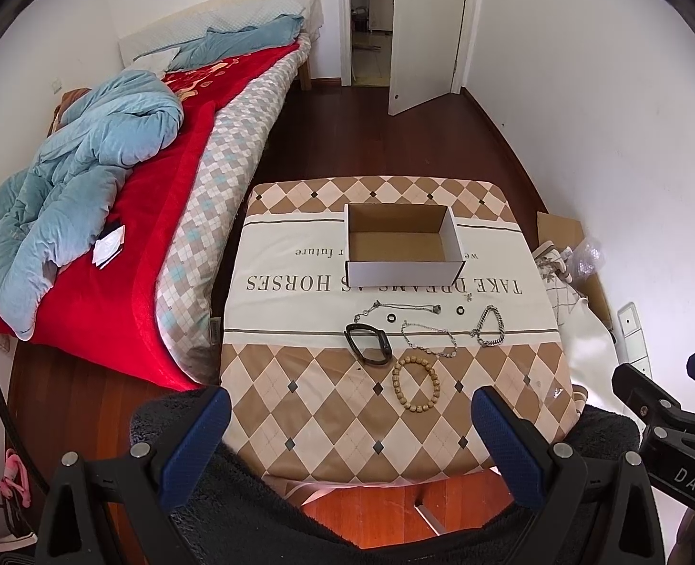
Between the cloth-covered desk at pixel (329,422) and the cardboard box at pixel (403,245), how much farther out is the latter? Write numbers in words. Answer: Fifteen centimetres.
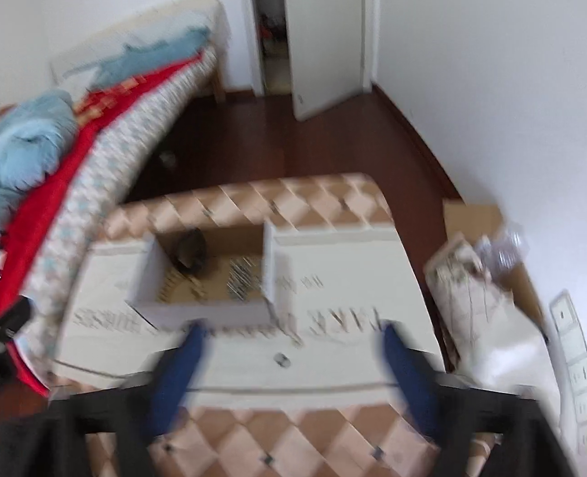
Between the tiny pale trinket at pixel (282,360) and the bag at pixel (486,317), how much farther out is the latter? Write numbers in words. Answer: Twenty-four centimetres.
